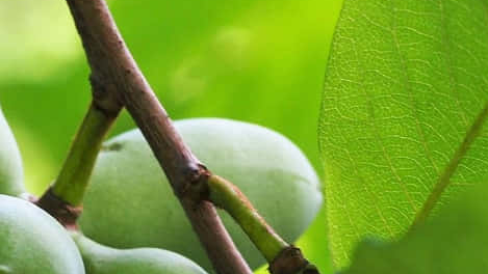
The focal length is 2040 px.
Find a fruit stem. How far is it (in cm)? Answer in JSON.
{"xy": [82, 155], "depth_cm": 41.5}
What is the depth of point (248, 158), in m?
0.436
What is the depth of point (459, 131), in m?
0.412
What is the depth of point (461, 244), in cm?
35.5
